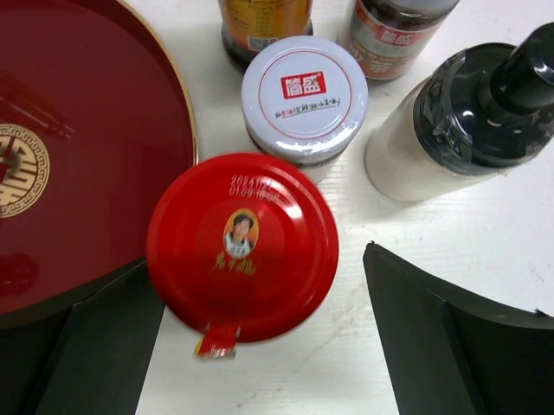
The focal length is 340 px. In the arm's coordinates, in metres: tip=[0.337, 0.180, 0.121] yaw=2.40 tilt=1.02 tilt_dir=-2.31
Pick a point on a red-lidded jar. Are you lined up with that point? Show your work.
Red-lidded jar: at (242, 247)
Where the gripper would land if lowered straight down: (267, 254)
Gap right in the picture: about -0.006 m
Gap up in the picture: about 0.001 m
Picture right, in the arm's axes = (cos(yaw), sin(yaw)) = (cos(2.40), sin(2.40)) = (-0.737, 0.675)
Picture up, in the arm's axes = (-sin(yaw), cos(yaw)) = (-0.675, -0.737)
Move = gap right * picture right + gap up * picture up = -0.006 * (-0.737, 0.675) + 0.001 * (-0.675, -0.737) = (0.004, -0.005) m
Goal = tip + move = (0.337, 0.180) + (0.004, -0.005) = (0.341, 0.175) m
Distance to move = sqrt(0.004^2 + (-0.005)^2) = 0.006 m
Lined up (within 0.02 m)? 0.006 < 0.02, so yes
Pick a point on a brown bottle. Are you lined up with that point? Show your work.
Brown bottle: at (263, 27)
Where the gripper would land if lowered straight down: (267, 254)
Gap right in the picture: about -0.001 m
Gap up in the picture: about 0.129 m
Picture right, in the arm's axes = (cos(yaw), sin(yaw)) = (cos(2.40), sin(2.40)) = (-0.737, 0.675)
Picture up, in the arm's axes = (-sin(yaw), cos(yaw)) = (-0.675, -0.737)
Move = gap right * picture right + gap up * picture up = -0.001 * (-0.737, 0.675) + 0.129 * (-0.675, -0.737) = (-0.086, -0.096) m
Goal = tip + move = (0.337, 0.180) + (-0.086, -0.096) = (0.251, 0.084) m
Distance to move = sqrt((-0.086)^2 + (-0.096)^2) = 0.129 m
Lined up (within 0.02 m)? 0.129 >= 0.02, so no
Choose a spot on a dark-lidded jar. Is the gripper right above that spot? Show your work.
Dark-lidded jar: at (394, 29)
Where the gripper would land if lowered straight down: (267, 254)
Gap right in the picture: about 0.075 m
Gap up in the picture: about 0.130 m
Picture right, in the arm's axes = (cos(yaw), sin(yaw)) = (cos(2.40), sin(2.40)) = (-0.737, 0.675)
Picture up, in the arm's axes = (-sin(yaw), cos(yaw)) = (-0.675, -0.737)
Move = gap right * picture right + gap up * picture up = 0.075 * (-0.737, 0.675) + 0.130 * (-0.675, -0.737) = (-0.143, -0.045) m
Goal = tip + move = (0.337, 0.180) + (-0.143, -0.045) = (0.194, 0.135) m
Distance to move = sqrt((-0.143)^2 + (-0.045)^2) = 0.150 m
Lined up (within 0.02 m)? 0.150 >= 0.02, so no
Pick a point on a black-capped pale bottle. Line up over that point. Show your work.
Black-capped pale bottle: at (458, 121)
Where the gripper would land if lowered straight down: (267, 254)
Gap right in the picture: about 0.083 m
Gap up in the picture: about 0.054 m
Picture right, in the arm's axes = (cos(yaw), sin(yaw)) = (cos(2.40), sin(2.40)) = (-0.737, 0.675)
Picture up, in the arm's axes = (-sin(yaw), cos(yaw)) = (-0.675, -0.737)
Move = gap right * picture right + gap up * picture up = 0.083 * (-0.737, 0.675) + 0.054 * (-0.675, -0.737) = (-0.098, 0.016) m
Goal = tip + move = (0.337, 0.180) + (-0.098, 0.016) = (0.239, 0.196) m
Distance to move = sqrt((-0.098)^2 + 0.016^2) = 0.099 m
Lined up before the move (within 0.02 m)? 0.099 >= 0.02, so no
